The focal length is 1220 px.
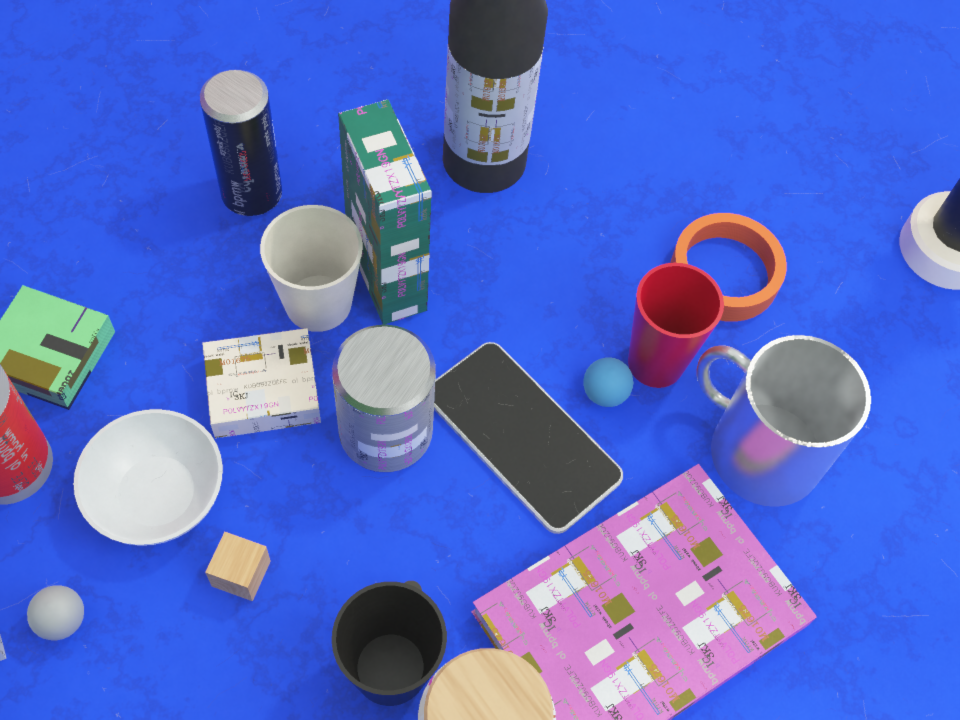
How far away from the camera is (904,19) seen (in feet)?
3.972

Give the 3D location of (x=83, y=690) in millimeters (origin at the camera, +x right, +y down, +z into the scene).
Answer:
(-280, 233, 859)

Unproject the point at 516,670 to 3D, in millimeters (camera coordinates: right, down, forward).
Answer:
(22, 190, 746)

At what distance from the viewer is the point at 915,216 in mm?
1054

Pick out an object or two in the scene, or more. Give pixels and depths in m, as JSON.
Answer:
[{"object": "cup", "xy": [313, 260], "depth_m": 1.011}, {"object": "box", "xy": [51, 345], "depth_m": 0.955}]

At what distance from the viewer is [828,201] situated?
1099mm

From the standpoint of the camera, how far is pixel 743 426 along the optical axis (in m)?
0.891

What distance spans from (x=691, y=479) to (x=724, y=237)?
9.77 inches

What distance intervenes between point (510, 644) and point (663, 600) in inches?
4.62

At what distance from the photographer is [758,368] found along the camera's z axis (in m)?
0.921

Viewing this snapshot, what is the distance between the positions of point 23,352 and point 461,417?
346 millimetres

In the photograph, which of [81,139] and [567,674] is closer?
[567,674]

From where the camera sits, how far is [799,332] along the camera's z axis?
1.032 meters

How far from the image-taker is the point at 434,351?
100.3cm

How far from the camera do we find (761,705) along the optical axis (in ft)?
2.889

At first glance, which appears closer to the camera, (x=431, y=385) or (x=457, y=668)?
(x=457, y=668)

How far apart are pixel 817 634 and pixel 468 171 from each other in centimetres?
47.7

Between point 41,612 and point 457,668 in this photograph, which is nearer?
point 457,668
